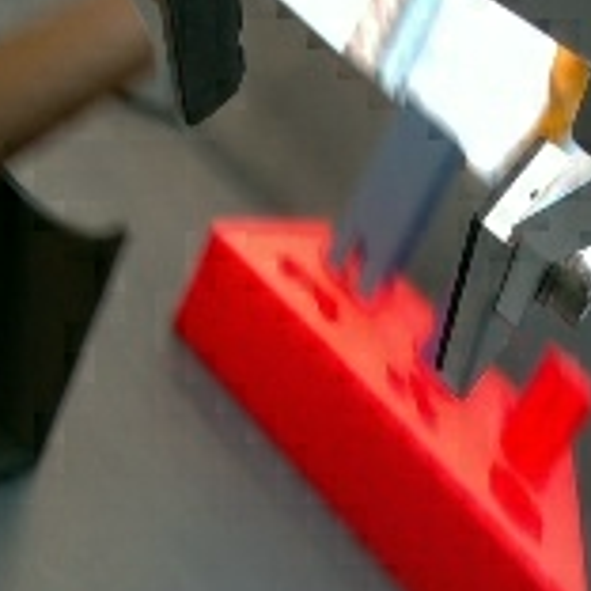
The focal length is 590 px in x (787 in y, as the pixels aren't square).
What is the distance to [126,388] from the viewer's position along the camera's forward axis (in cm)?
26.7

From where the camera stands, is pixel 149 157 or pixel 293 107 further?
pixel 293 107

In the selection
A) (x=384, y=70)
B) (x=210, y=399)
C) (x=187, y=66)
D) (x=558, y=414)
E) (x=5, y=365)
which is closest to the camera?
(x=187, y=66)

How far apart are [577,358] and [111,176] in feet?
1.34

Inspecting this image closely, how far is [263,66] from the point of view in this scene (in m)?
0.64

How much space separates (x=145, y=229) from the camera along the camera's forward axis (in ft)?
1.31

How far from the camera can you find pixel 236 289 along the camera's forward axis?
31.3cm

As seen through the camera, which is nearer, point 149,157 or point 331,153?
point 149,157

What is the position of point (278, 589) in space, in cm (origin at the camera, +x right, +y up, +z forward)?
(-0.7, -8.9, 23.5)

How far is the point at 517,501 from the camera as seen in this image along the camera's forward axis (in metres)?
0.32

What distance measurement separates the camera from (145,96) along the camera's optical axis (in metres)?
0.60

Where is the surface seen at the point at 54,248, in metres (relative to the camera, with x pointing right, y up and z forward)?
(-0.076, 0.011, 0.188)

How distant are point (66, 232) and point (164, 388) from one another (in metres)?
0.11

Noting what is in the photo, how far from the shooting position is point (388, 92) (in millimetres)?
599

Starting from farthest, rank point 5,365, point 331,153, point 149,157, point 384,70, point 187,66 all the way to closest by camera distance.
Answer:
point 384,70
point 331,153
point 149,157
point 5,365
point 187,66

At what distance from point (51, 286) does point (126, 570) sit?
0.247 ft

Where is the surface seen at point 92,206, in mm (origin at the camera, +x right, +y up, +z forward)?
(-128, 42, 375)

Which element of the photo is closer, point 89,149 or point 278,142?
point 89,149

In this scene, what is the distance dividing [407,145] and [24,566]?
0.935 feet

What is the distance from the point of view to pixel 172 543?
0.714ft

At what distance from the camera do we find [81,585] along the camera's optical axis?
0.18 meters

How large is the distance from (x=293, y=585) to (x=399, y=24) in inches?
20.83

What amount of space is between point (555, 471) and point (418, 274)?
21.6 cm
